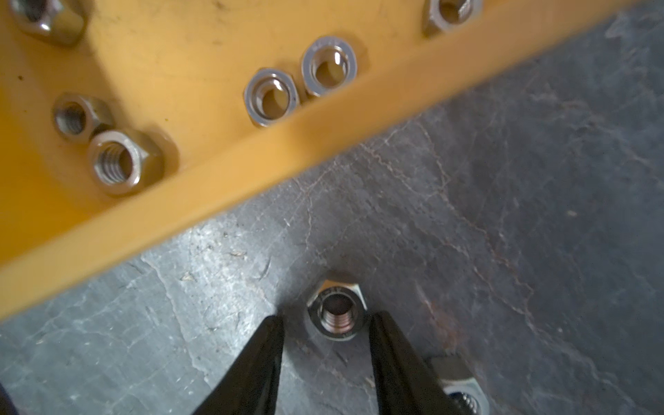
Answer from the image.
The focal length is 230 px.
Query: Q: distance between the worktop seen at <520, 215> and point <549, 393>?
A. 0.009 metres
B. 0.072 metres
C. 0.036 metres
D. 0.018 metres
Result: B.
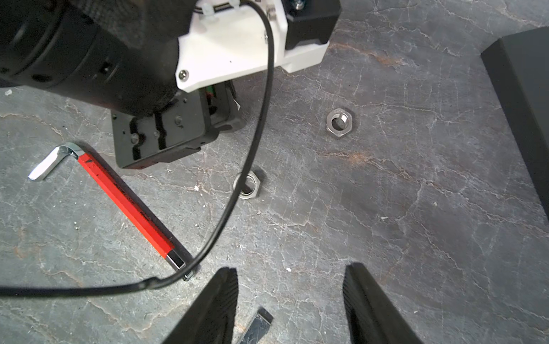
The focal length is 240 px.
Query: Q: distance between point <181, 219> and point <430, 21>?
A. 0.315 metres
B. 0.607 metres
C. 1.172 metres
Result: A.
